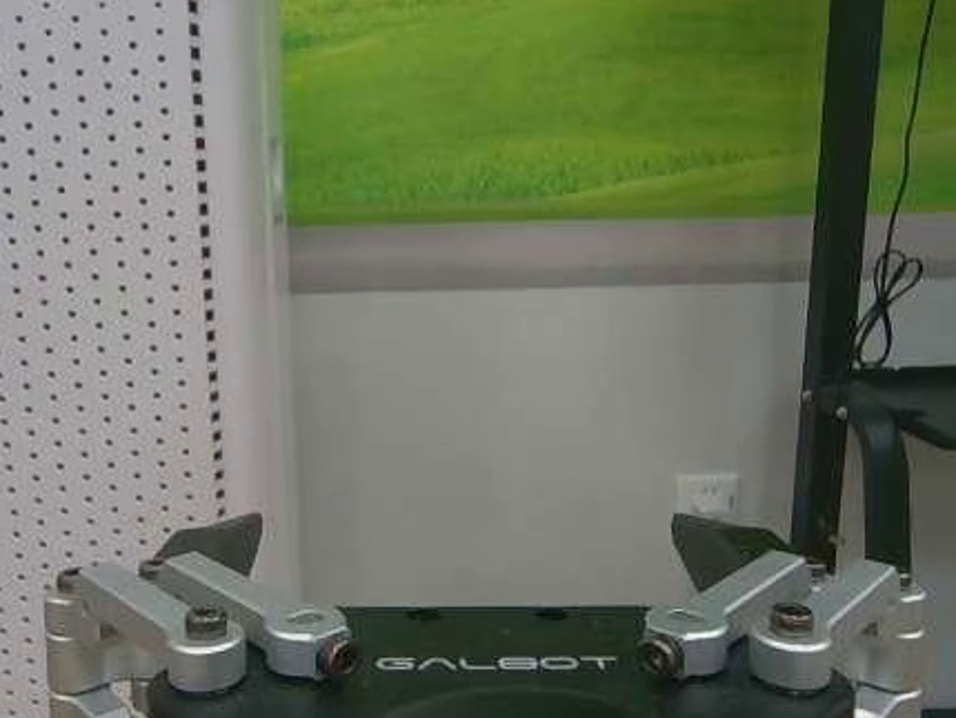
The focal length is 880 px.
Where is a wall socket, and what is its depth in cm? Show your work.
Pixel: (703, 494)
Edges: (676, 497), (737, 497)
Apparent size = 737 − 676 = 61 px
True size ≈ 7.9 cm
Distance from the camera = focal length × true size / apparent size = 880 × 7.9 / 61 = 114.0 cm
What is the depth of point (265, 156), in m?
0.650
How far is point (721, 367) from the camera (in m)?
1.123
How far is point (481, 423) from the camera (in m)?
1.126
